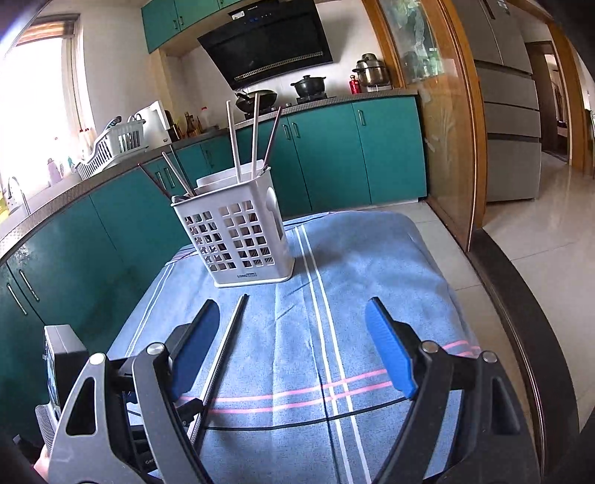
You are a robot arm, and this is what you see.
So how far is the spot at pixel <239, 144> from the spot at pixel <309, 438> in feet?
about 5.2 feet
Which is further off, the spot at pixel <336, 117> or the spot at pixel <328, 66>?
the spot at pixel <328, 66>
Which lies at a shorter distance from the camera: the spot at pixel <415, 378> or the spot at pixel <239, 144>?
the spot at pixel <415, 378>
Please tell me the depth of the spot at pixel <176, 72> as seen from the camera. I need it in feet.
about 4.7 feet
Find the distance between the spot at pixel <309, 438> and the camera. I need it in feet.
about 0.5 feet
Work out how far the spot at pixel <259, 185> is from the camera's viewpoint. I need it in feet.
about 0.9 feet
